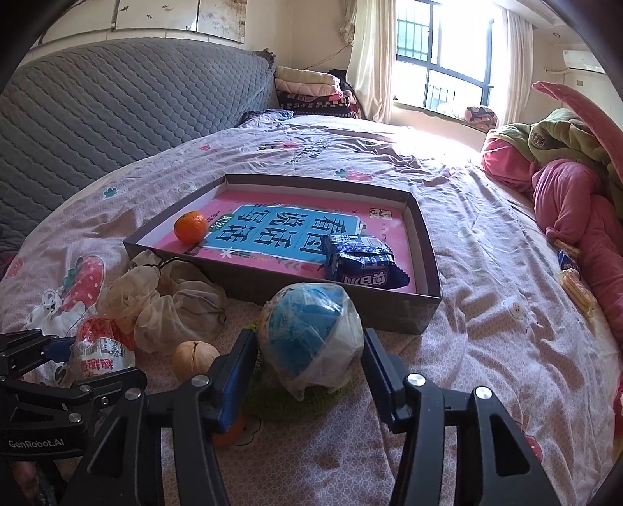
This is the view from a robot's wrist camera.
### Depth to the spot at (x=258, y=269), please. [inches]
6.4 inches

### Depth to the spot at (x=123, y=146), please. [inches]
21.3 inches

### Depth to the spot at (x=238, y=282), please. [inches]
6.9 inches

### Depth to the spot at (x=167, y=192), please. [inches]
13.8 inches

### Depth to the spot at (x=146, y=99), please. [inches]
21.9 inches

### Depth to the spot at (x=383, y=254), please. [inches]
7.3 inches

